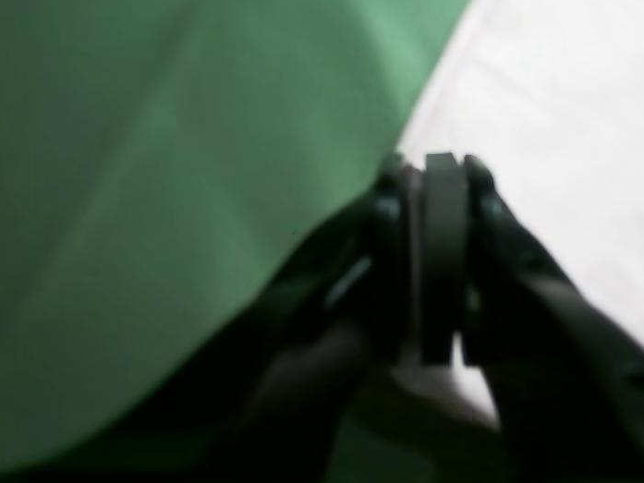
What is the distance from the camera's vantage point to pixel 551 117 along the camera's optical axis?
24.3 centimetres

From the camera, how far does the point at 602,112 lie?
24.4 cm

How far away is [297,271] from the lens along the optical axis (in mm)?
85

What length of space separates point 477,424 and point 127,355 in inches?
5.71

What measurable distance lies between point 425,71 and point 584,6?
108 millimetres

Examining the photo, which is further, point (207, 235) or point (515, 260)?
point (207, 235)

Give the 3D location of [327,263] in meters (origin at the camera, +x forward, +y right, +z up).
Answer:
(0.086, 0.001, -0.004)

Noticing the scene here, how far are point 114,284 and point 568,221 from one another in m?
0.205

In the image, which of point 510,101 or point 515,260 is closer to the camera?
point 515,260

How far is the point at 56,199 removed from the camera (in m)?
0.236

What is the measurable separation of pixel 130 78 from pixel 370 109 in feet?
0.362

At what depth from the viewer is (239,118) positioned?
0.801 feet

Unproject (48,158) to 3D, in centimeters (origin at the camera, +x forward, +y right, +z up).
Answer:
(24.1, -11.4, 3.6)

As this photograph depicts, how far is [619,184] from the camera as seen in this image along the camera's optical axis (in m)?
0.233

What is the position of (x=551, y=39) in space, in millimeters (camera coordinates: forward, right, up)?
(255, 126, 112)

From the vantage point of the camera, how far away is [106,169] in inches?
9.41

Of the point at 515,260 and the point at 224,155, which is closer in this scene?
the point at 515,260

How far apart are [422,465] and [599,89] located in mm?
210

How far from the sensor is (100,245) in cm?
23.1

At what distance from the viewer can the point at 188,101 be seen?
0.246m

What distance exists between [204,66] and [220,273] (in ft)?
0.331
